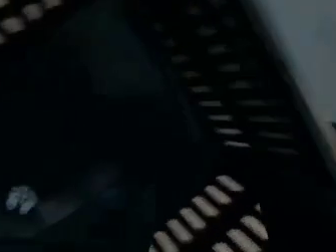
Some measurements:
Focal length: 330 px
How far the fingers are from the small white trinket near [22, 199]?
Answer: Approx. 6.5 cm.
